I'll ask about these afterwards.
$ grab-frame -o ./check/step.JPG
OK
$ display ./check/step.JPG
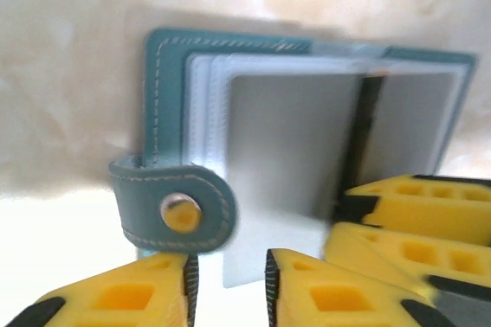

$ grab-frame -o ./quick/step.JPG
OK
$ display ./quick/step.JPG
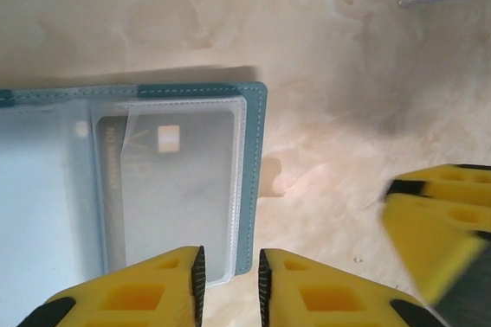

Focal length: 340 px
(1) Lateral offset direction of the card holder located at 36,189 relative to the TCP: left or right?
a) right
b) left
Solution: b) left
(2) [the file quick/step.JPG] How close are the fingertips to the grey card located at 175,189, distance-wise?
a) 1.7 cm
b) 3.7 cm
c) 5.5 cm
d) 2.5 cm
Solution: c) 5.5 cm
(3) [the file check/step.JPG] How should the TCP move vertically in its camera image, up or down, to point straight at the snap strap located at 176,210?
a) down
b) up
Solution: b) up
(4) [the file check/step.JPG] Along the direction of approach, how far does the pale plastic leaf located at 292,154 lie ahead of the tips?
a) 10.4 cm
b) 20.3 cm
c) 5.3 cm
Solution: c) 5.3 cm
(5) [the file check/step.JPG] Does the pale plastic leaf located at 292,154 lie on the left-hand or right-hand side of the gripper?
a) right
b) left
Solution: a) right
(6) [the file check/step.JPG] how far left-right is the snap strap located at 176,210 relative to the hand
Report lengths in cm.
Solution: Left: 1.4 cm.
